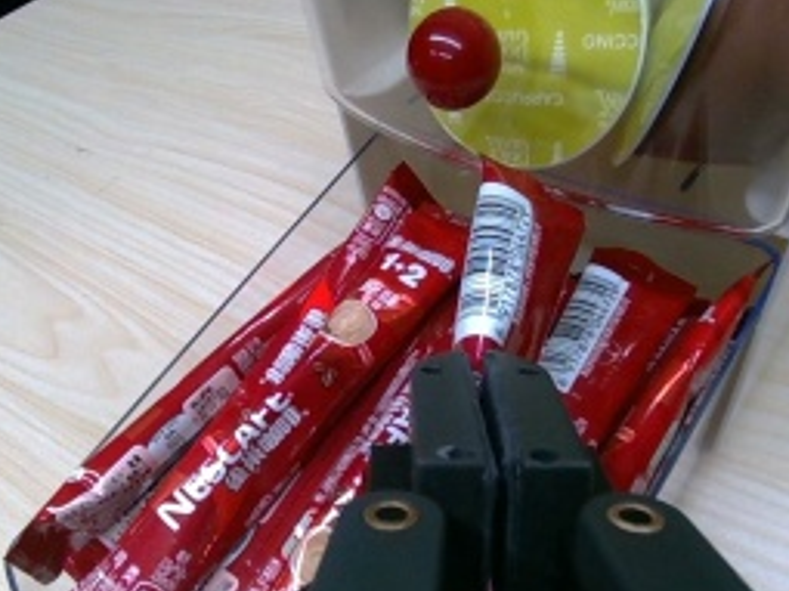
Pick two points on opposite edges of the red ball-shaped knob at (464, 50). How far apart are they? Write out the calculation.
True size: about 1.6 cm
Endpoints: (415, 84), (492, 32)
Size in the image = sqrt((492 - 415)^2 + (84 - 32)^2) = 93 px
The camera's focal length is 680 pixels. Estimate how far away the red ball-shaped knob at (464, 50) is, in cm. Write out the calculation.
Depth = focal length * true size / size in the image = 680 * 1.6 / 93 = 11.7 cm
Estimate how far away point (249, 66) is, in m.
0.416
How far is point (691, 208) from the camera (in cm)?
14.0
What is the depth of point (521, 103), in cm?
14.3
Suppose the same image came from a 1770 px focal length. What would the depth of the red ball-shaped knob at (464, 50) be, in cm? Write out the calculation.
Depth = focal length * true size / size in the image = 1770 * 1.6 / 93 = 30.5 cm
